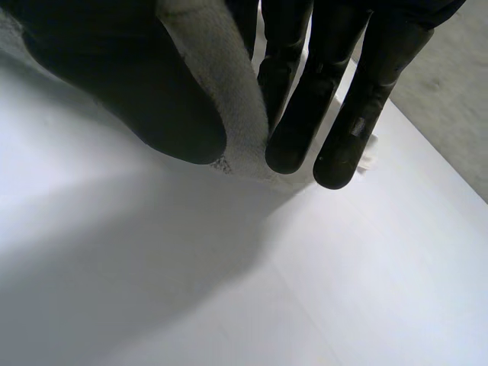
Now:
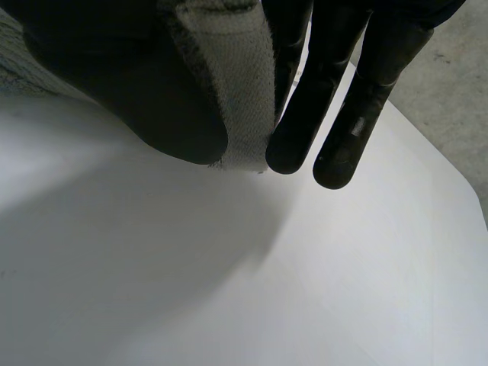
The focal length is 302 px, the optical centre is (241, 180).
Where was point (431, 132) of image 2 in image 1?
out of view
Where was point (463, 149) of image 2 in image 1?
out of view
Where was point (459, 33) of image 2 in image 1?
out of view
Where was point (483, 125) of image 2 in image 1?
out of view
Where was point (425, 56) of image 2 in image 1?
out of view
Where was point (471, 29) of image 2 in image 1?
out of view
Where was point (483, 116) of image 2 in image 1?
out of view
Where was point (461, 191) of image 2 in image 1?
out of view
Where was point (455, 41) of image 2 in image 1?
out of view
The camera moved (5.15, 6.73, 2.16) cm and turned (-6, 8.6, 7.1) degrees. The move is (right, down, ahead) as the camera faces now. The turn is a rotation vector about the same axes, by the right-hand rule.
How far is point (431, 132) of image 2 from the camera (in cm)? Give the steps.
Same point in image 1: out of view, so can't triangulate
Depth ≈ 57.8 cm
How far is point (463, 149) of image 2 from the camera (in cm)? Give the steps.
Same point in image 1: out of view, so can't triangulate
Depth ≈ 56.5 cm
